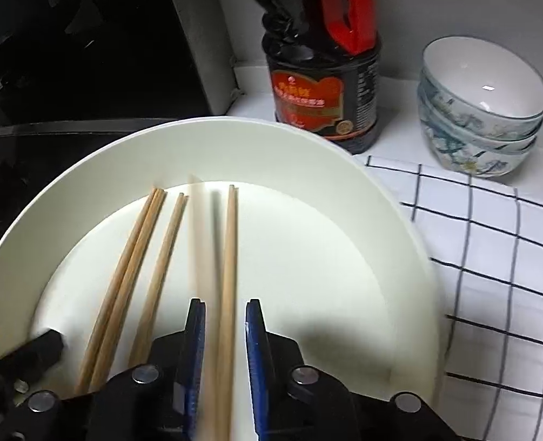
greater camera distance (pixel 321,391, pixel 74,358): pixel 74,358
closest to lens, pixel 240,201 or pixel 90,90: pixel 240,201
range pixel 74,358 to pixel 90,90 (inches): 13.1
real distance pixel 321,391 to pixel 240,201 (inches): 7.5
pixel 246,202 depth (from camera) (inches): 9.9
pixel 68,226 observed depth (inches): 9.3
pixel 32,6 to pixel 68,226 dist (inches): 11.4
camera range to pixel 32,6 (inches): 10.1
